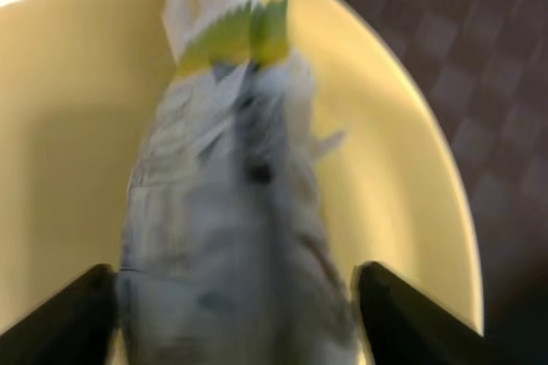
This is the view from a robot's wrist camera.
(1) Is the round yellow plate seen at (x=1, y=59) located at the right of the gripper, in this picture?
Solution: No.
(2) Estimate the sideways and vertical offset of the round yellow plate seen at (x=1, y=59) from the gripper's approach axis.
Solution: Go 64 millimetres to the left and 44 millimetres up.
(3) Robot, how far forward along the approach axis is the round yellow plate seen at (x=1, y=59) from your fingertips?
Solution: Estimated 40 millimetres.
